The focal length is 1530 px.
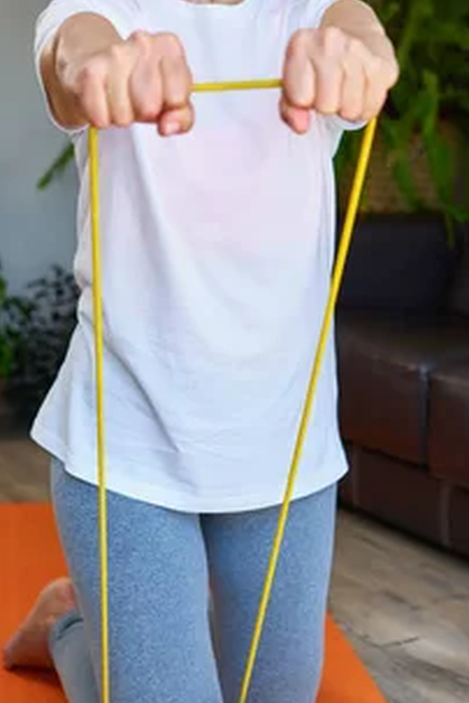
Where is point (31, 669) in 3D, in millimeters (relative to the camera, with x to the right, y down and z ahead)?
(-308, 482, 2327)

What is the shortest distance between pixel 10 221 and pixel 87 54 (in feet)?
9.17

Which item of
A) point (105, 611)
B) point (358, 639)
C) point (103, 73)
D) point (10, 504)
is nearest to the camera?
point (103, 73)

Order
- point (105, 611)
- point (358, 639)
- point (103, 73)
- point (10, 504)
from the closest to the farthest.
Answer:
point (103, 73) < point (105, 611) < point (358, 639) < point (10, 504)

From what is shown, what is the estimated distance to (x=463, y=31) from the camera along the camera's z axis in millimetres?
3553

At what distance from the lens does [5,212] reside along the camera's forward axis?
418cm

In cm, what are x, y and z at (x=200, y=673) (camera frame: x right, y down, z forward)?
(-4, 38, 180)

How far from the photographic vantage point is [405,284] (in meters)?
3.55

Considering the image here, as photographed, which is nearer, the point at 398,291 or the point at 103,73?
the point at 103,73

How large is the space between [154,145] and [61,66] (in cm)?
25

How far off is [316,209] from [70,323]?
238 cm

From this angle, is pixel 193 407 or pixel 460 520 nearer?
pixel 193 407

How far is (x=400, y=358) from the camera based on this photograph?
3022mm

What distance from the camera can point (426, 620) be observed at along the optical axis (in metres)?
2.63

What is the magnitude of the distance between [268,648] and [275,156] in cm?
64

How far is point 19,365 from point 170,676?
2.43 metres

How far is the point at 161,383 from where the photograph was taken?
1.75 m

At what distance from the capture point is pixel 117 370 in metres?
1.77

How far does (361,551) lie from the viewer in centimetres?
303

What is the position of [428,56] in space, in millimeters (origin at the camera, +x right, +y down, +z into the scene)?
(477, -725, 3756)

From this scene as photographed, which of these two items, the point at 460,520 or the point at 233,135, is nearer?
the point at 233,135

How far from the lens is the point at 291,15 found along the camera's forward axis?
5.90 feet

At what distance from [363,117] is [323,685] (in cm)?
110
